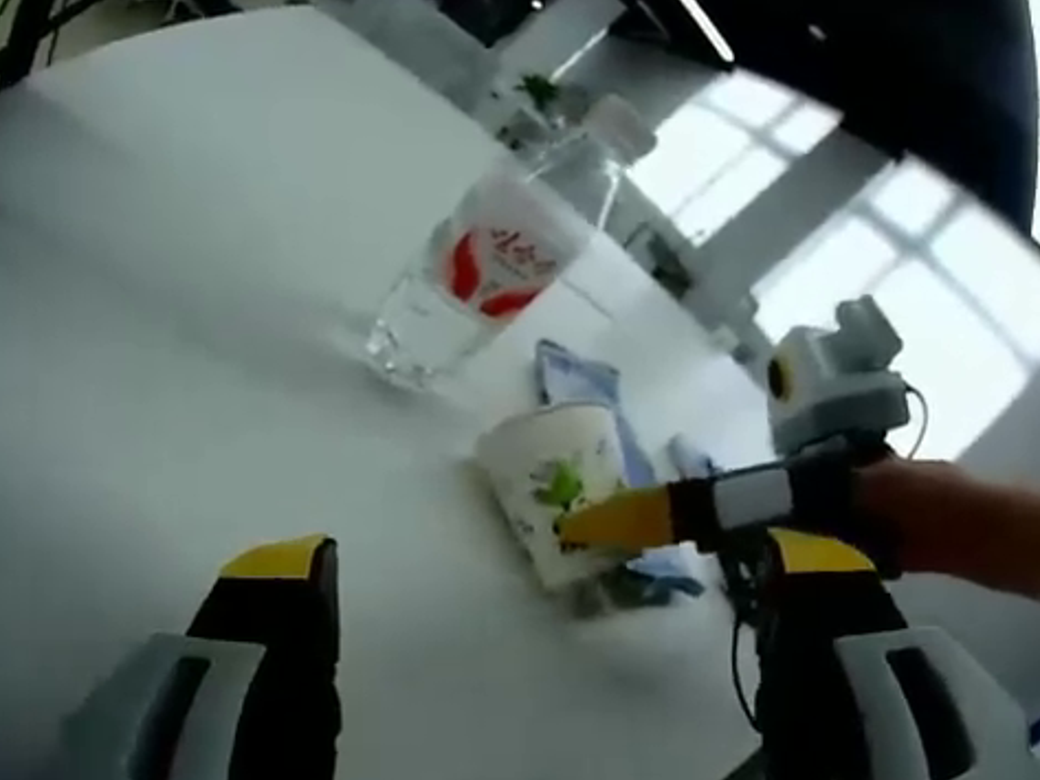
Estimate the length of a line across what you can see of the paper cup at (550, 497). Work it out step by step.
Physical size ~ 6.0 cm
Edge pixels: (507, 516), (623, 467)
Size in the image = sqrt((623 - 507)**2 + (516 - 467)**2) = 126 px
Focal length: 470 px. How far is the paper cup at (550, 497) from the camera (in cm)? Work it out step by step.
Distance from the camera = focal length * physical size / size in the image = 470 * 6.0 / 126 = 22.4 cm
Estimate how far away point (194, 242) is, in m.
0.18
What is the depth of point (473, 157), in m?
0.71
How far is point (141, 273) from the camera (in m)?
0.14
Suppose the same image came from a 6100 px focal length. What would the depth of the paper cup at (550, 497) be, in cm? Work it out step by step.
Distance from the camera = focal length * physical size / size in the image = 6100 * 6.0 / 126 = 290.5 cm
